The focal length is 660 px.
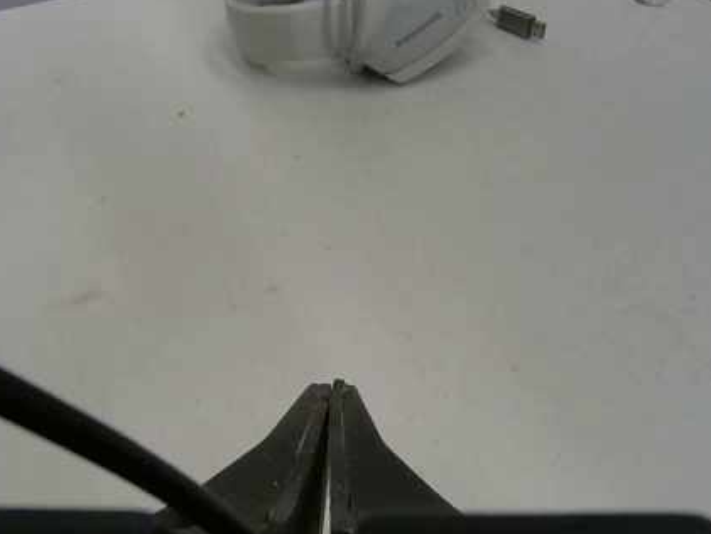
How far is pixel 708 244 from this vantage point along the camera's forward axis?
1.294ft

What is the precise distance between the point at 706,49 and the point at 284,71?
34.9 cm

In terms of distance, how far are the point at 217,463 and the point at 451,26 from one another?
359 millimetres

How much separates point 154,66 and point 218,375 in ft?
1.070

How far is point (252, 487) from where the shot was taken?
84mm

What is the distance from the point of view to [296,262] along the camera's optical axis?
388mm

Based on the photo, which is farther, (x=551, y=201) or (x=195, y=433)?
(x=551, y=201)

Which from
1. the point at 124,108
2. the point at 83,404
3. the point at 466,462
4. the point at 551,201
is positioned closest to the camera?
the point at 466,462

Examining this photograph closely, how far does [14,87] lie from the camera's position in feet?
1.760

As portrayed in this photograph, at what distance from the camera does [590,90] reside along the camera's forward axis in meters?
0.518

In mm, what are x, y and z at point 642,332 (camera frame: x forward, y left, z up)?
(346, -152, -35)

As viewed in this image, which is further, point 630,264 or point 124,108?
point 124,108

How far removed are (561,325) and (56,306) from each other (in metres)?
0.276

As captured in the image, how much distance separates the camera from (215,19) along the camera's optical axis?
0.612m

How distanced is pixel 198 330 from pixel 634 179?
29.5 centimetres

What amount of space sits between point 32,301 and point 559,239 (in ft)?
1.007

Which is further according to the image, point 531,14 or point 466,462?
point 531,14

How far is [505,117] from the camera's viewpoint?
0.492 metres

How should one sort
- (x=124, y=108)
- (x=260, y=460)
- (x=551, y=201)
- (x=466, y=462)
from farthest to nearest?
1. (x=124, y=108)
2. (x=551, y=201)
3. (x=466, y=462)
4. (x=260, y=460)

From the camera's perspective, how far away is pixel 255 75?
0.541 meters

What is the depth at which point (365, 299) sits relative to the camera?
14.43 inches

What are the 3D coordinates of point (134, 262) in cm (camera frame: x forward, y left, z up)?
(39.1, 13.0, 0.2)

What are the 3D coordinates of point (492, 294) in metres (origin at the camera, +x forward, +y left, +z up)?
(0.367, -0.076, -0.016)
